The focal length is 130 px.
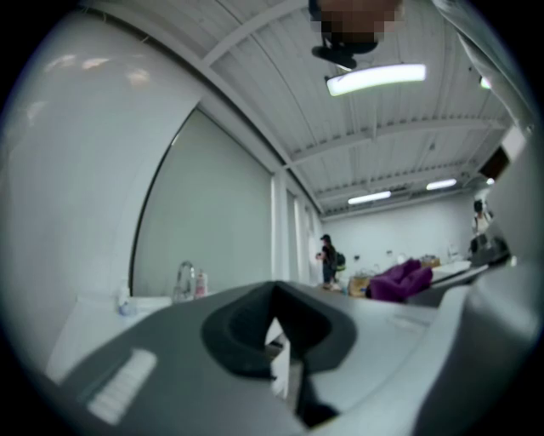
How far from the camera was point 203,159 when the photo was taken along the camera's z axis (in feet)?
3.482

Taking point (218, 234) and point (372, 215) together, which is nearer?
point (218, 234)

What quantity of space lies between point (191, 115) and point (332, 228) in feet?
15.400

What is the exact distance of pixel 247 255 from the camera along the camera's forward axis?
136.6cm

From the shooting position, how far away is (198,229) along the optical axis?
3.076 feet

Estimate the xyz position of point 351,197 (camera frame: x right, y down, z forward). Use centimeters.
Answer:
(235.4, -61.7, 351.6)

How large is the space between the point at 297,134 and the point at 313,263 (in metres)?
2.899

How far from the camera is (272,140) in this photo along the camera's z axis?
1682 millimetres

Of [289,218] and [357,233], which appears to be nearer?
[289,218]

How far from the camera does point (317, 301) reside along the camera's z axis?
2.49 inches

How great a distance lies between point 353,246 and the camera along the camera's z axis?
386.2cm

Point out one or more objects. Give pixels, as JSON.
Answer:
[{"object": "cloth", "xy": [403, 278]}]

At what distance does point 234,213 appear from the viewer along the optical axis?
51.54 inches

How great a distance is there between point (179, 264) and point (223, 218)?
0.568m

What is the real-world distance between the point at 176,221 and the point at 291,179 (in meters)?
2.138

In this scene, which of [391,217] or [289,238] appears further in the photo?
[391,217]

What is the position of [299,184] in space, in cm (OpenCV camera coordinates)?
(59.6, -78.4, 286.8)

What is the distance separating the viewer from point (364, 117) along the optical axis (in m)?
1.345
